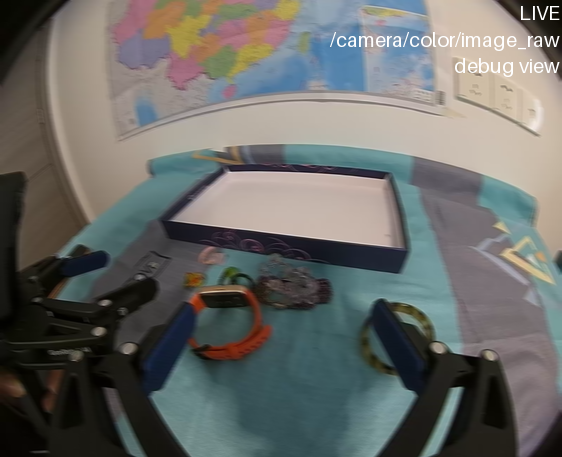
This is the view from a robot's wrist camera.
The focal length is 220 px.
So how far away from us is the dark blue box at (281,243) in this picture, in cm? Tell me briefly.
20.9 cm or so.

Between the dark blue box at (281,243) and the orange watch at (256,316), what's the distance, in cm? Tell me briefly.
Roughly 8.0 cm in a straight line.

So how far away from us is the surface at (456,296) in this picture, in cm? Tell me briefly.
Roughly 15.3 cm from the viewpoint.

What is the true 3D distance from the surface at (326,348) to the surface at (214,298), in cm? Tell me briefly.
9.9 cm or so.

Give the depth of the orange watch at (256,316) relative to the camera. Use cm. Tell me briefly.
The depth is 15.4 cm.

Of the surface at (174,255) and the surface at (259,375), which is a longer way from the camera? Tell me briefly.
Probably the surface at (174,255).

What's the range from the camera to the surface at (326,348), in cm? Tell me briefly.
It's roughly 14.5 cm from the lens.

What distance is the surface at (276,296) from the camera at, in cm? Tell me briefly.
That's 17.9 cm.

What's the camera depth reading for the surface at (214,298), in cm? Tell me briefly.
Somewhere near 17.0 cm.

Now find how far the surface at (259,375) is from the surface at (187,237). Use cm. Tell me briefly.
approx 19.0 cm

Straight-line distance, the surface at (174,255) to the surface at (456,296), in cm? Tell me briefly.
It's about 31.8 cm.

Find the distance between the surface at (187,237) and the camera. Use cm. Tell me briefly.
Maybe 25.6 cm.

